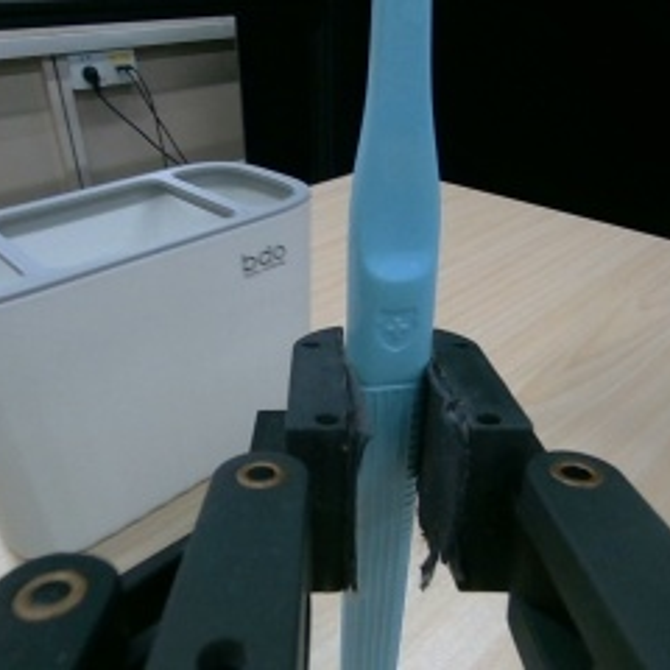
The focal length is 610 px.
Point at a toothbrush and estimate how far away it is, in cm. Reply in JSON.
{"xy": [395, 174], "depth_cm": 6.8}
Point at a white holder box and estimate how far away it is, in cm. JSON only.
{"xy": [99, 308], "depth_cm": 18.8}
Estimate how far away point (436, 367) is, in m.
0.080
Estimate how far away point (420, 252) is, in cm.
7.2
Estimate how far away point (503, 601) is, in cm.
20.8
